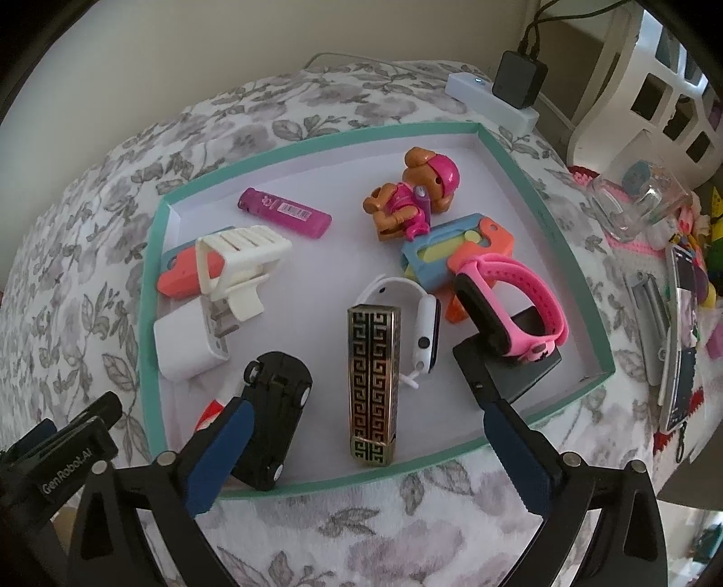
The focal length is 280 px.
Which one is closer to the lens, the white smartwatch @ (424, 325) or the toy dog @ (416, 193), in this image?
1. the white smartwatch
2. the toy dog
1.
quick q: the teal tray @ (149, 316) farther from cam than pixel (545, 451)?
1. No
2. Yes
2.
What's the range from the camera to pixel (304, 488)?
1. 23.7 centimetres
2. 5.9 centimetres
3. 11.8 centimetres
3.
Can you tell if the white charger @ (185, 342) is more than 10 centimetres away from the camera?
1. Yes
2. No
1.
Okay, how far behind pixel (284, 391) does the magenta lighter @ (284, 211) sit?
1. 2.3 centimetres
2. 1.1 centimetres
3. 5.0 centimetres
3.
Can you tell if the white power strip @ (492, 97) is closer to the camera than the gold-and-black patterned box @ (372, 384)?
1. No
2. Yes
1.
